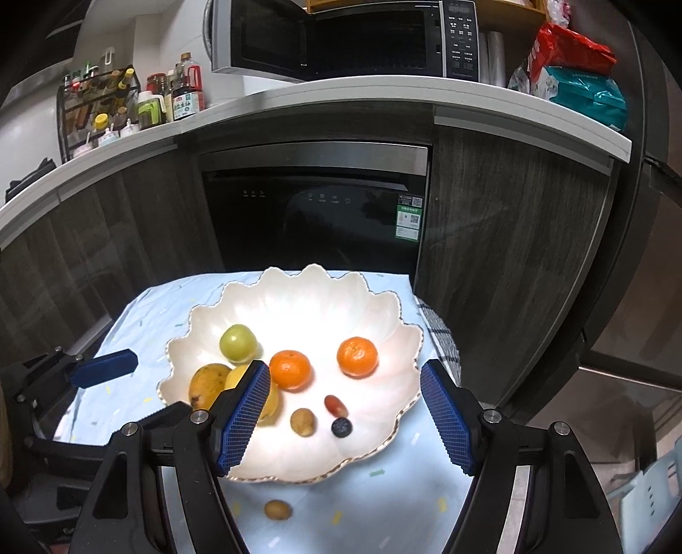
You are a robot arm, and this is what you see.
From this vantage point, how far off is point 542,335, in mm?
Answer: It's about 439 mm away.
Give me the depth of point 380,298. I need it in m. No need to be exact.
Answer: The camera is 0.32 m from point 380,298.
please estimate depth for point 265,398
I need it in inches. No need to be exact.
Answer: Roughly 4 in.
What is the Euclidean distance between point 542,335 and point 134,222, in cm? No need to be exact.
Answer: It's about 98 cm.
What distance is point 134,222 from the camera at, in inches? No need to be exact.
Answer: Somewhere near 19 in.
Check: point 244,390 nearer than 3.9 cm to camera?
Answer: nope
